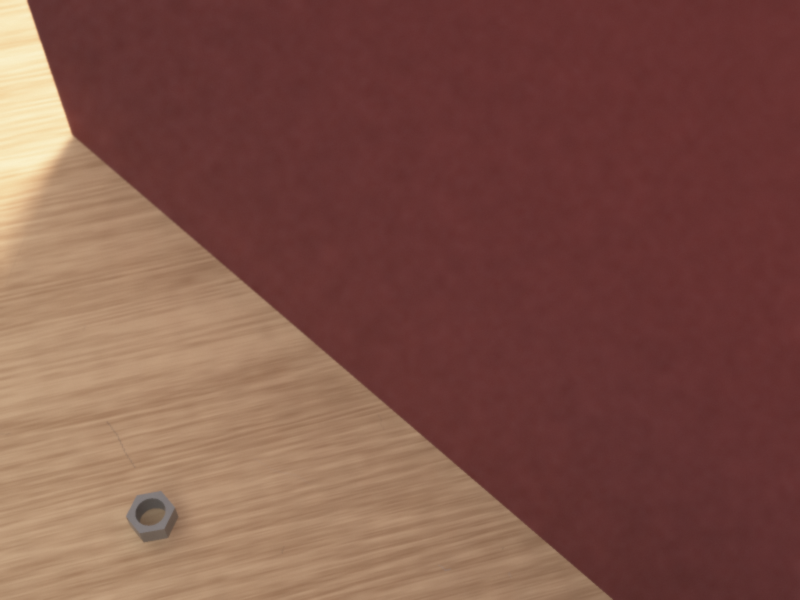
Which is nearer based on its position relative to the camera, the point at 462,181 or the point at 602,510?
the point at 462,181

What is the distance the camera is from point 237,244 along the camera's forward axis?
30.6 centimetres

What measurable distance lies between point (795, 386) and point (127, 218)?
0.686ft

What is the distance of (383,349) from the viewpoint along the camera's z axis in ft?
0.911

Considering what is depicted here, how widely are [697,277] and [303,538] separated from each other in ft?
0.438

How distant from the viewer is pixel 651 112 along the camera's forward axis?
0.161 metres

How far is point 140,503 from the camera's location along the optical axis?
0.278 m

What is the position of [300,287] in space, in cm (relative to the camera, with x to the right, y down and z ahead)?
(-2.4, -0.3, 29.2)

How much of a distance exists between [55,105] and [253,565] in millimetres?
160

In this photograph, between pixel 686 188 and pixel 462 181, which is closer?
pixel 686 188

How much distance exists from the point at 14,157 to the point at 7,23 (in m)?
0.058

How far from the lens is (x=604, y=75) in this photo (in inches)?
6.45

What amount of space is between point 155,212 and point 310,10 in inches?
5.39

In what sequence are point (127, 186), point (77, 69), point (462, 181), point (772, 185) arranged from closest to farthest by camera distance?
point (772, 185)
point (462, 181)
point (77, 69)
point (127, 186)

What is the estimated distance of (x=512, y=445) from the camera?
257 millimetres

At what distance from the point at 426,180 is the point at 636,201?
5.1 centimetres

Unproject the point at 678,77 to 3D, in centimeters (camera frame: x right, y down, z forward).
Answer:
(3.5, -2.8, 15.4)

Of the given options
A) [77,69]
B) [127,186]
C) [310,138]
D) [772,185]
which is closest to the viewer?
[772,185]

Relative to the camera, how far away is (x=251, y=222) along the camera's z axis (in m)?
0.290

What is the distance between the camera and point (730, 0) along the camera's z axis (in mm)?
140

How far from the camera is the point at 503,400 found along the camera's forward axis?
247mm

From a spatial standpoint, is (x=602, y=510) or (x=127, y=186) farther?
(x=127, y=186)

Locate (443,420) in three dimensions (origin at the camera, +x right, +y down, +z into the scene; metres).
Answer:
(0.010, 0.027, 0.277)
